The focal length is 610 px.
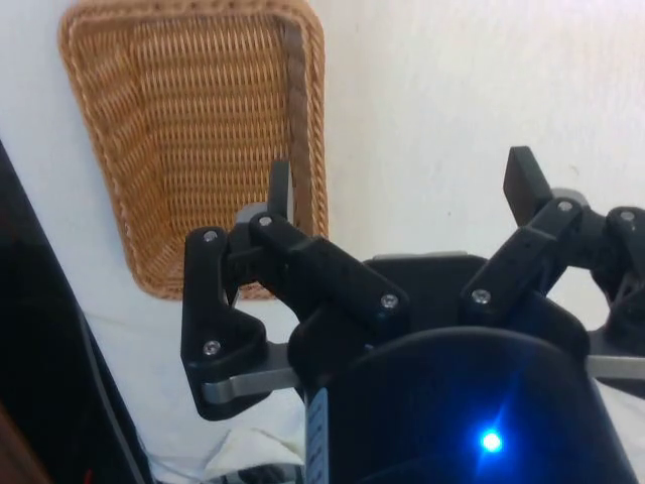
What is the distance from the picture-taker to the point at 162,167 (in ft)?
1.884

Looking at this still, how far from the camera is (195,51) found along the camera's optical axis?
19.59 inches

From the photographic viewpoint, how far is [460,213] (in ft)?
2.066

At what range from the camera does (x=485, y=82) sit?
0.534 m

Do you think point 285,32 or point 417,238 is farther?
point 417,238

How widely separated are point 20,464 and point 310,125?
848 millimetres

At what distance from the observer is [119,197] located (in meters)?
0.538

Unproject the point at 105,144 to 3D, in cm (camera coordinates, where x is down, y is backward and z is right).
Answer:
(-8.8, -50.2, -17.8)

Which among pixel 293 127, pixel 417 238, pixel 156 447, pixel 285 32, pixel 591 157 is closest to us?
pixel 285 32

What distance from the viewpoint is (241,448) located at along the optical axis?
0.898m

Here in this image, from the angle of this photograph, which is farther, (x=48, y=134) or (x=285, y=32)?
(x=48, y=134)

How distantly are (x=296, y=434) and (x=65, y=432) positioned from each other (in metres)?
0.575

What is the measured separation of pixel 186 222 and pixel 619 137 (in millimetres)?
421

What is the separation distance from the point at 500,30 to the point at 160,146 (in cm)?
30.9

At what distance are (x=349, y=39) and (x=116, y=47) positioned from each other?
186 millimetres

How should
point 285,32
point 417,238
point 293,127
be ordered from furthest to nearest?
point 417,238 > point 293,127 > point 285,32

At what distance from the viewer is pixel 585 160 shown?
23.22 inches

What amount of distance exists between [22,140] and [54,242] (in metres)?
0.124

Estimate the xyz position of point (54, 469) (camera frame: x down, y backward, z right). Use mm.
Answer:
(412, -1177, -513)

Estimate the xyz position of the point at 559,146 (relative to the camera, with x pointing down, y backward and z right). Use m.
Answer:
(-0.099, -0.579, 0.221)

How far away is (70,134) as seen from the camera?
0.557 metres

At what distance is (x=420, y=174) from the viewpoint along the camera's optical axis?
1.958 feet

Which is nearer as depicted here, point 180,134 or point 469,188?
point 180,134
